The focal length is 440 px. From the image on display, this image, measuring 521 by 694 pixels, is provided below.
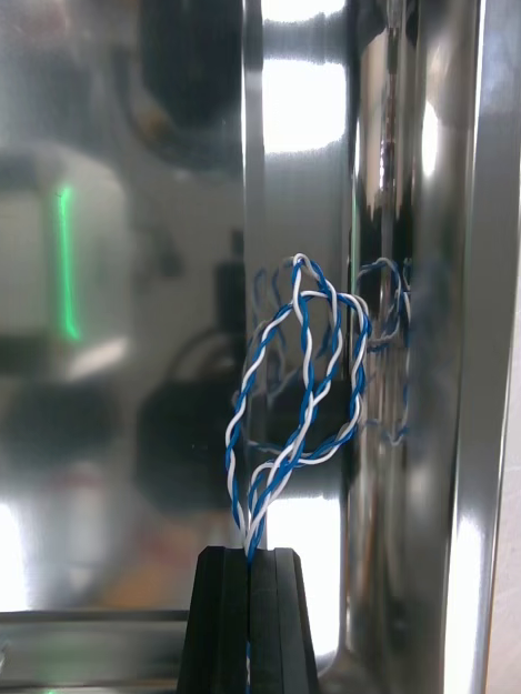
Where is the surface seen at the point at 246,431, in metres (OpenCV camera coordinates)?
(-0.004, 0.025, 0.129)

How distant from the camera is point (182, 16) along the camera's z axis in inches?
4.40

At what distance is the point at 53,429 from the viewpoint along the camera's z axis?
128mm

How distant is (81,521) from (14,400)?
0.138 feet

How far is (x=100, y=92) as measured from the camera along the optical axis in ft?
0.37

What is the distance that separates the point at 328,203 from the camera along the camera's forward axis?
0.394 feet

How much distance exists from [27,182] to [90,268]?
2.8cm

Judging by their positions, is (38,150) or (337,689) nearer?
(38,150)

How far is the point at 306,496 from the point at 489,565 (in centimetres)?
5.0

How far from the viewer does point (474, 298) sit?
9.4 cm

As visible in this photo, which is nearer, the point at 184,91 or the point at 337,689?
the point at 184,91

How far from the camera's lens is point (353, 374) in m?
0.13

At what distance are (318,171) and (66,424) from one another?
0.334 ft

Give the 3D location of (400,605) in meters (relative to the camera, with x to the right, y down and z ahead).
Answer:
(0.039, 0.073, 0.123)

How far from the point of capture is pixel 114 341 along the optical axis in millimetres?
124

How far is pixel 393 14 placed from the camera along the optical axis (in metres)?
0.11

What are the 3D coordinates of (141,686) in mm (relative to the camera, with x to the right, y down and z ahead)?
(-39, 111, 140)

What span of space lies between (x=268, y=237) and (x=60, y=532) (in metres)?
0.11

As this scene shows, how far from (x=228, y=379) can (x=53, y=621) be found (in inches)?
3.83

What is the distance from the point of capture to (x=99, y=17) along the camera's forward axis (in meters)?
0.11
